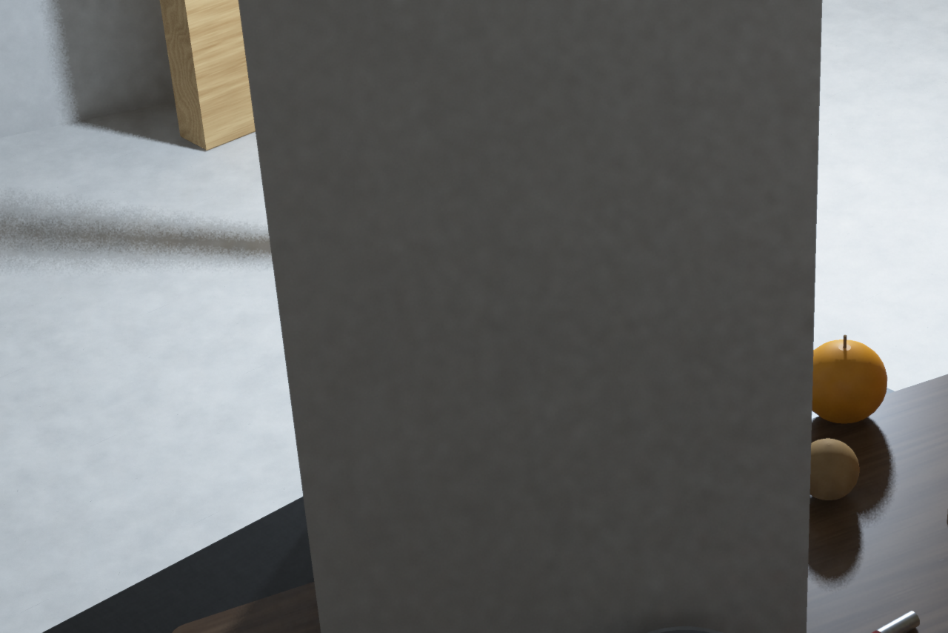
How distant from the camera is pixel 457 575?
3.658 feet

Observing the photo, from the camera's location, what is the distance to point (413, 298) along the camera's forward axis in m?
1.024

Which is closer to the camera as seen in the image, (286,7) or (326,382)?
(286,7)

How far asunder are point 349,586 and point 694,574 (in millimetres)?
193

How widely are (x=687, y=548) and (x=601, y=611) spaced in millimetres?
63

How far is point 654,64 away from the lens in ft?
3.182

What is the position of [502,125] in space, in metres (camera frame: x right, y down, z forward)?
(0.014, -0.093, 0.980)

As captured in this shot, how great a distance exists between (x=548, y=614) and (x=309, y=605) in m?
0.253

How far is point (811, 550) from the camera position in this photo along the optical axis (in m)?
1.351

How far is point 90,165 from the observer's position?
3450 mm

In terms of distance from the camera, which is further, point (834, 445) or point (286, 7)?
point (834, 445)

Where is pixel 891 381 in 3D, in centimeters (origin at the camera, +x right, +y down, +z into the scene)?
(56.2, 8.7, 270.5)

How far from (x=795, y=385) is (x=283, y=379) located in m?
1.796

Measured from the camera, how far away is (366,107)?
0.969m

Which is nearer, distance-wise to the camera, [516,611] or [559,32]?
[559,32]

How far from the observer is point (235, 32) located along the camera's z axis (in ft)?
11.216

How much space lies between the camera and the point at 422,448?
1.070 meters
